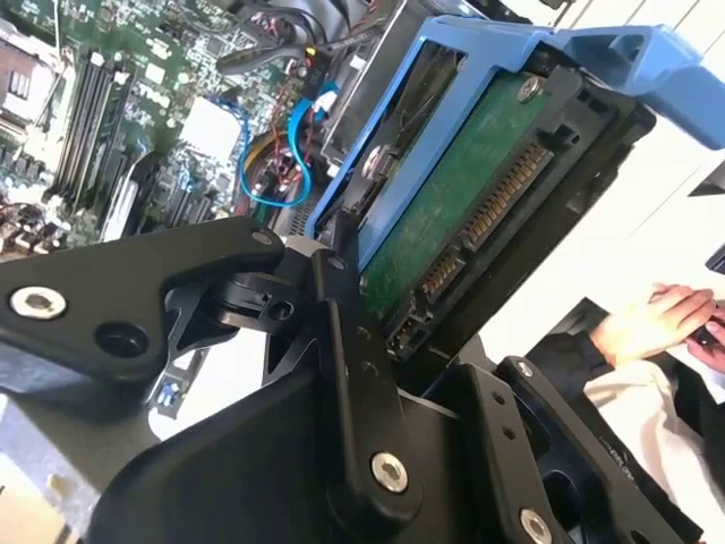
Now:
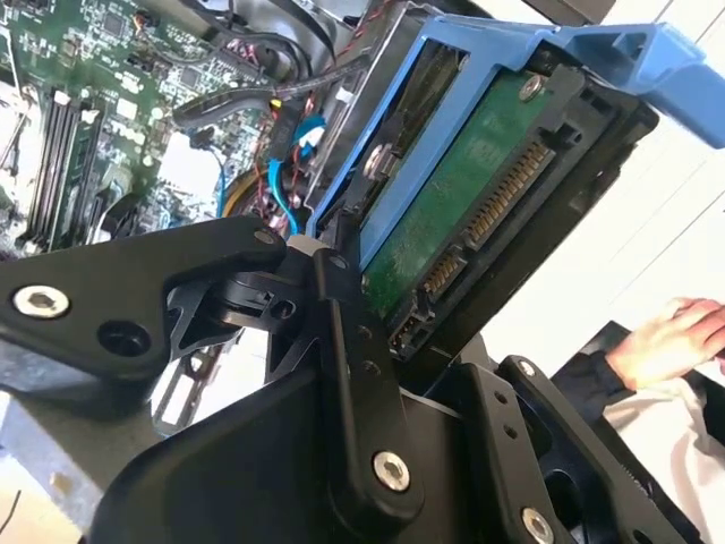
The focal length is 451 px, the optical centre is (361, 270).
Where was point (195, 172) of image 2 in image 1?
[214, 134]
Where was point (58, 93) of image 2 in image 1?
[95, 55]
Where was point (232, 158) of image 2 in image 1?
[249, 123]
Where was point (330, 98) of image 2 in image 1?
[343, 66]
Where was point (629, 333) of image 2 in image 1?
[608, 315]
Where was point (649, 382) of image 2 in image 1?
[627, 359]
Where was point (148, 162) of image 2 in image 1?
[172, 124]
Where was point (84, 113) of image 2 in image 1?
[117, 75]
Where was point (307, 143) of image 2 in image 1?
[320, 108]
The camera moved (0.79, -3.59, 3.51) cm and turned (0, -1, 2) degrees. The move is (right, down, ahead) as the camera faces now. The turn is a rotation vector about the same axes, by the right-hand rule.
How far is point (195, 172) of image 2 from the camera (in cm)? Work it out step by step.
In image 1: (214, 134)
Lens distortion: small
With the camera's turn undone = (214, 134) rotated by (0, 1, -2) degrees = (218, 140)
Shift in y = 140 - 172 = -32 px
Pixels from centre = 140 - 270 = -130 px
Depth = (focal length · move down - pixels from centre · move ahead) / shift = (451 · (-3.59) - (-130) · 3.51) / (-32) = (-1619.09 - (-456.3)) / (-32) = -1162.79 / (-32) = 36.3 cm
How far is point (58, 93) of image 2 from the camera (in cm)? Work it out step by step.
In image 1: (95, 55)
Lens distortion: small
With the camera's turn undone = (95, 55) rotated by (0, 1, -2) degrees = (98, 66)
Shift in x = 98 - 58 = 40 px
Pixels from centre = 98 - 361 = -263 px
Depth = (focal length · move right - pixels from centre · move ahead) / shift = (451 · 0.79 - (-263) · 3.51) / 40 = (356.29 - (-923.13)) / 40 = 1279.42 / 40 = 32.0 cm
